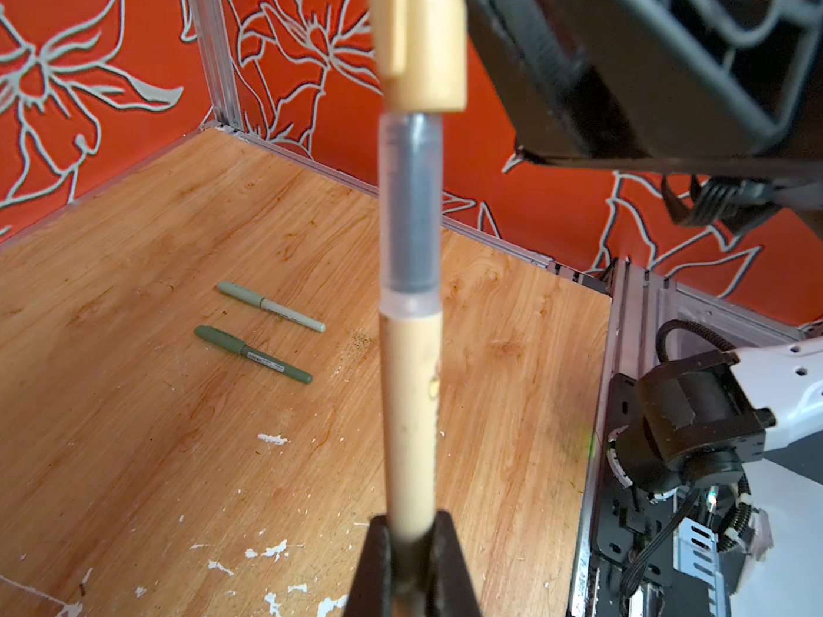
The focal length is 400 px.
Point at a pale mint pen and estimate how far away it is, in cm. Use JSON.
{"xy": [231, 289], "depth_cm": 48.0}
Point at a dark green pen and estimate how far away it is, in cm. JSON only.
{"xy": [219, 338], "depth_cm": 43.6}
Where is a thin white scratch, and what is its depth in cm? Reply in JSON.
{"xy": [70, 610], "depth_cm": 29.1}
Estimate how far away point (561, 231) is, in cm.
63.1
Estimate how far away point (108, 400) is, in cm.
38.7
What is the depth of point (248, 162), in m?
0.65
